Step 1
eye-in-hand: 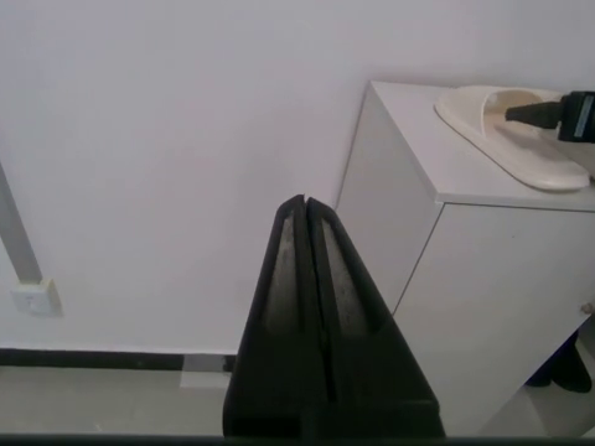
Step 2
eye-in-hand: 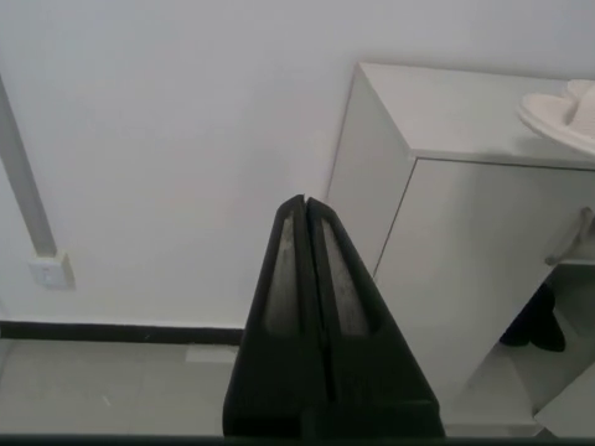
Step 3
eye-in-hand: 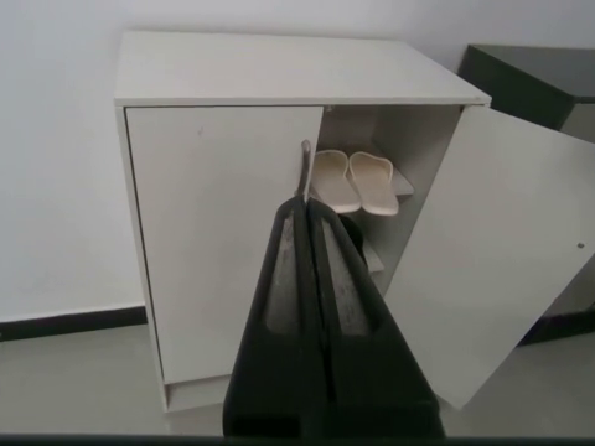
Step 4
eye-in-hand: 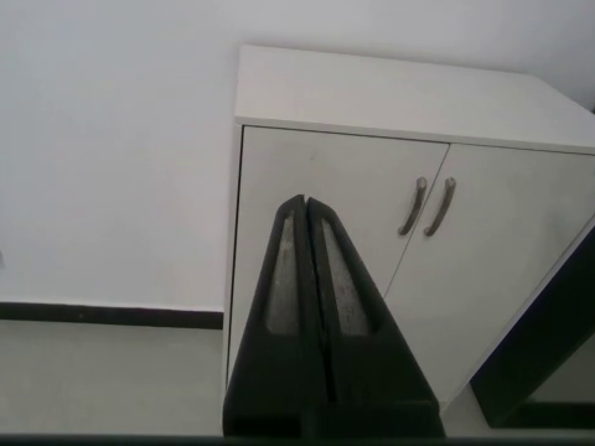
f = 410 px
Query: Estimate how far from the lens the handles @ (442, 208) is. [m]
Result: around 0.618 m
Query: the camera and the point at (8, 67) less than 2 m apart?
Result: yes
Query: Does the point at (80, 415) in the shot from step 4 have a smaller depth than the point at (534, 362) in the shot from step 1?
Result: no
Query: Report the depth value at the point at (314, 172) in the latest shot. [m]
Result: around 0.559 m
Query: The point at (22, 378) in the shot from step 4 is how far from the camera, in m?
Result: around 1.037 m
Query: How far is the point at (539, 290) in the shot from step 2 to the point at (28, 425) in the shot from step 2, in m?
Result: around 1.247 m
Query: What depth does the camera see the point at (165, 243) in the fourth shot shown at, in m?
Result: around 1.027 m
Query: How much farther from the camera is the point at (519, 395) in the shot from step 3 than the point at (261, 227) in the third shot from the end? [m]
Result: 0.333 m
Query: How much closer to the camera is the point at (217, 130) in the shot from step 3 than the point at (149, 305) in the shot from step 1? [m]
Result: 0.376 m
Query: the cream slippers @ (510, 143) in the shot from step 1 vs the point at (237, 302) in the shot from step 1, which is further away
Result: the point at (237, 302) in the shot from step 1
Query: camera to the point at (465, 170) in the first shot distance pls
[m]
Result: around 0.446 m
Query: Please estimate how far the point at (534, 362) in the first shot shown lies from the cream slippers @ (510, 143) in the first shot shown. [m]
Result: around 0.364 m
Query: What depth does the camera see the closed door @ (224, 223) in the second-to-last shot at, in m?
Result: around 0.674 m
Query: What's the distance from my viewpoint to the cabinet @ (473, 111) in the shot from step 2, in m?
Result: around 0.582 m
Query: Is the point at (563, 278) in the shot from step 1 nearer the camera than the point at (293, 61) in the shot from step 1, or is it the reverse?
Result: the point at (563, 278) in the shot from step 1
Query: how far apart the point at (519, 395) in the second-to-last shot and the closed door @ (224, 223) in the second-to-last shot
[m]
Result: around 1.120 m
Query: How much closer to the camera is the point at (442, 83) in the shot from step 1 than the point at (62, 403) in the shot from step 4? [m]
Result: 0.342 m
